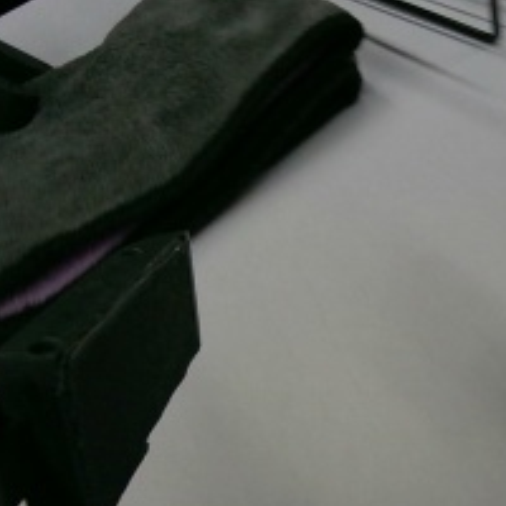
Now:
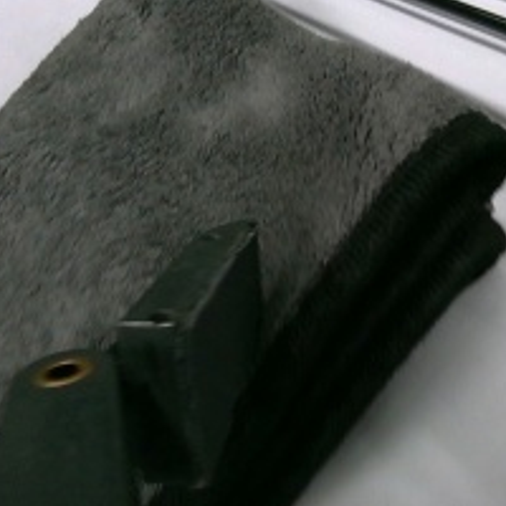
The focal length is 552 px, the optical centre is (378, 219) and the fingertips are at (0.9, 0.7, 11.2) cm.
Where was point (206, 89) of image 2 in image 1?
[224, 20]
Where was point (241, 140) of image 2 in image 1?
[241, 40]
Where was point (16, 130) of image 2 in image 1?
[121, 36]
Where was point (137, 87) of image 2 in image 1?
[186, 16]
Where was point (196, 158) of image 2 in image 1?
[217, 47]
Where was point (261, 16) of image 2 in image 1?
out of view
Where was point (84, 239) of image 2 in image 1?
[157, 77]
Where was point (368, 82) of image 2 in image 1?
[299, 5]
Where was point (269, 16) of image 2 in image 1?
out of view
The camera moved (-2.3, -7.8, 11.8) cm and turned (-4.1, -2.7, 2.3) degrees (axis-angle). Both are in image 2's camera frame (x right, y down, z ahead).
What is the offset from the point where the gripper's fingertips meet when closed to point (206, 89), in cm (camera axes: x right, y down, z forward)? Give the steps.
In image 1: (224, 20)
Lens distortion: small
With the camera's turn undone = (224, 20) rotated by (4.1, 2.7, -2.3) degrees = (239, -17)
Parallax in y = -17 - 89 = -106 px
Pixels from centre = -17 - 219 = -236 px
Depth = (focal length * move down - pixels from centre * move ahead) / parallax = (552 * (-7.8) - (-236) * 11.8) / (-106) = (-4305.6 - (-2784.8)) / (-106) = -1520.8 / (-106) = 14.3 cm
Right of the camera = (x - centre x) * depth / focal length = (206 - 378) * 14.3 / 552 = -4.5 cm
Down from the camera = (y - centre y) * depth / focal length = (89 - 219) * 14.3 / 552 = -3.4 cm
Offset = (right, down, depth) - fingertips = (-4.5, -3.4, 14.3) - (0.9, 0.7, 11.2) = (-5.4, -4.1, 3.1) cm
Between the fingers? no
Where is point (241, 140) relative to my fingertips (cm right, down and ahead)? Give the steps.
In image 1: (241, 40)
Lens distortion: small
With the camera's turn undone = (241, 40) rotated by (4.1, 2.7, -2.3) degrees = (257, 3)
Parallax in y = 3 - 140 = -137 px
Pixels from centre = 3 - 219 = -216 px
Depth = (focal length * move down - pixels from centre * move ahead) / parallax = (552 * (-7.8) - (-216) * 11.8) / (-137) = (-4305.6 - (-2548.8)) / (-137) = -1756.8 / (-137) = 12.8 cm
Right of the camera = (x - centre x) * depth / focal length = (241 - 378) * 12.8 / 552 = -3.2 cm
Down from the camera = (y - centre y) * depth / focal length = (140 - 219) * 12.8 / 552 = -1.8 cm
Offset = (right, down, depth) - fingertips = (-3.2, -1.8, 12.8) - (0.9, 0.7, 11.2) = (-4.1, -2.5, 1.6) cm
Between the fingers? no
